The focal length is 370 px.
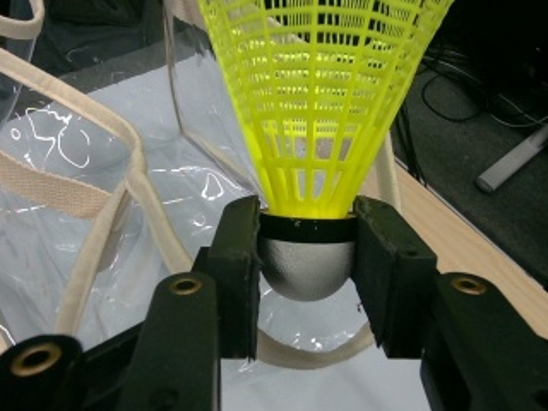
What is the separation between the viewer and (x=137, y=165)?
147 mm

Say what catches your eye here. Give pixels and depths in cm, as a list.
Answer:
- shuttlecock (315,112): 7.8 cm
- bag (41,196): 18.6 cm

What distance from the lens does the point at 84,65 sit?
0.327 meters

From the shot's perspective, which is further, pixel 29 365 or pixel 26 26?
pixel 26 26

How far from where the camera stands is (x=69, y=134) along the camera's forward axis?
14.52 inches

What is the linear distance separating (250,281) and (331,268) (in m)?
0.023

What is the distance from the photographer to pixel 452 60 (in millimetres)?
1655

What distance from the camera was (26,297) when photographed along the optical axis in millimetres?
285

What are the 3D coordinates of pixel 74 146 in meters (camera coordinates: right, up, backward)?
(-0.196, 0.058, -0.364)

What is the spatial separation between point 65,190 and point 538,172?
1570mm

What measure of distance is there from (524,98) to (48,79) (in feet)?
5.948

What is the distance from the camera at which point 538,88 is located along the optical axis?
5.167 ft

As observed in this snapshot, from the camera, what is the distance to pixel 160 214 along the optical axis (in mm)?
129

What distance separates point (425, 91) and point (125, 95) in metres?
1.396

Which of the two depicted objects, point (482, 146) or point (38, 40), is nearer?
point (38, 40)

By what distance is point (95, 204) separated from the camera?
0.185 m

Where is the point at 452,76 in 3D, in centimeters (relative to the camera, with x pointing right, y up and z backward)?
(77.2, 55.8, -159.5)
